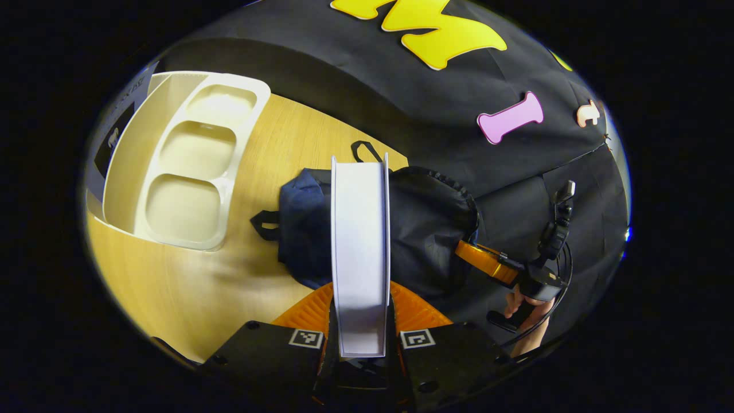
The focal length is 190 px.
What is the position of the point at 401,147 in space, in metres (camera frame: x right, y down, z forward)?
(0.138, -0.273, 0.663)

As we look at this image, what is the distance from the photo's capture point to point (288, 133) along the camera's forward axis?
1.239 ft

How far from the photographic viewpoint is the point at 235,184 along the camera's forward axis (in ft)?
0.897

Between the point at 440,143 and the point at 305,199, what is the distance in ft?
1.750

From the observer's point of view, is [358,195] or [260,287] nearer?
[358,195]

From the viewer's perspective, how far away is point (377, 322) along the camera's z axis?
0.357 feet

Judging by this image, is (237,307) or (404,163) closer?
(237,307)

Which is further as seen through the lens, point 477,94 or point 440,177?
point 477,94

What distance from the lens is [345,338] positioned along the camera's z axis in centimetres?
10.6

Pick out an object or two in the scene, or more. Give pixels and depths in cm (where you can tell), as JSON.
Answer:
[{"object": "white bookshelf", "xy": [189, 166]}, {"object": "white-covered book", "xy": [360, 246], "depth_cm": 11.6}, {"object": "schoolbag", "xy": [424, 229]}]

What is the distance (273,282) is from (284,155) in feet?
0.993

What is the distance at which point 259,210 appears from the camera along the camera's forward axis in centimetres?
29.9

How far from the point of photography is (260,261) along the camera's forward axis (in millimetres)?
277

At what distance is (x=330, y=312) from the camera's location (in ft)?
0.312

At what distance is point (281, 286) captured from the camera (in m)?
0.289

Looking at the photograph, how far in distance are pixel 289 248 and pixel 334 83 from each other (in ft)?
1.488

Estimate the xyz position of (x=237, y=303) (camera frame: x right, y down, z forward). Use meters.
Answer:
(-0.223, 0.185, 0.212)

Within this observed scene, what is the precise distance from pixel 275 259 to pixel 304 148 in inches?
11.66
